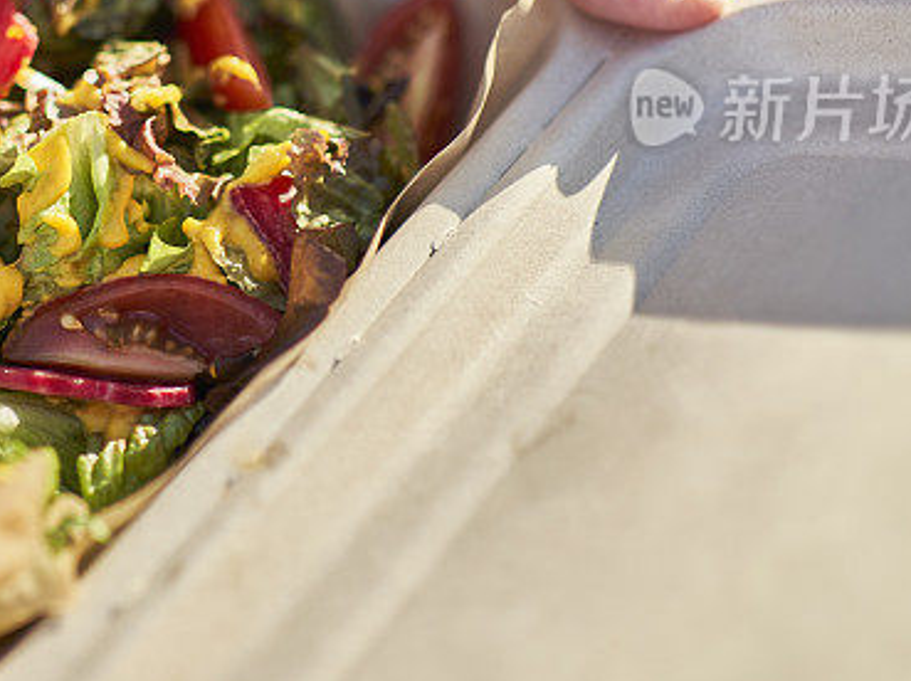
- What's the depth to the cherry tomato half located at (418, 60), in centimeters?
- 37.7 centimeters
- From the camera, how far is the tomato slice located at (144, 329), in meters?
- 0.332 meters
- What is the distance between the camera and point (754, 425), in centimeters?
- 29.1 centimeters
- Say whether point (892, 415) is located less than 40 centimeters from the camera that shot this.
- yes
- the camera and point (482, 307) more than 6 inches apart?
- yes
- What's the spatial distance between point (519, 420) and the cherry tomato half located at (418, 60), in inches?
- 3.6 inches
